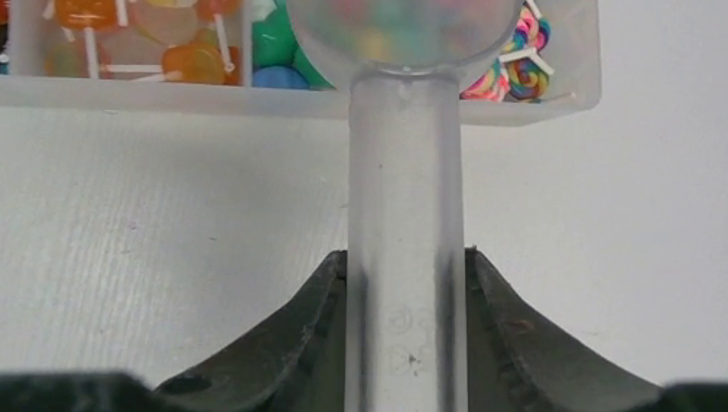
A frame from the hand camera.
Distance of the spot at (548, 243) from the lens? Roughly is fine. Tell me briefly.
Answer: About 31 cm.
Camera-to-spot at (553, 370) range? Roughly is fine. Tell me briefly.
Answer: That's 8 cm.
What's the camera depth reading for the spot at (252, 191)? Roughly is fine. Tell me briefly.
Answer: 27 cm from the camera.
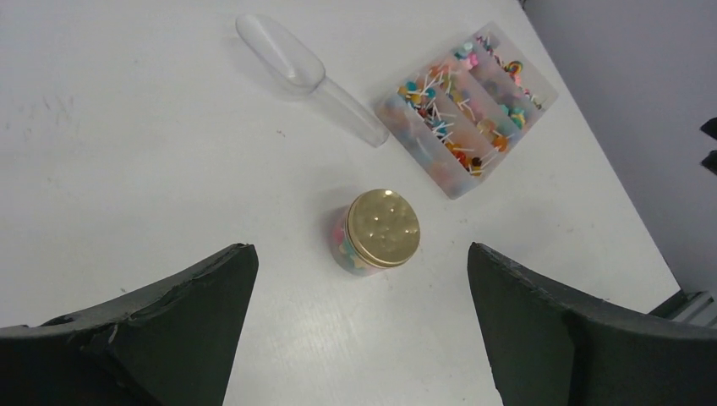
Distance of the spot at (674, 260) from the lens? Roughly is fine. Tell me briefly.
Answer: About 68 cm.
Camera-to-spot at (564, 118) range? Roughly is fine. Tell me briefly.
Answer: That's 70 cm.
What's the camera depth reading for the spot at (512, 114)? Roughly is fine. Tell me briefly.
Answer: 60 cm from the camera.
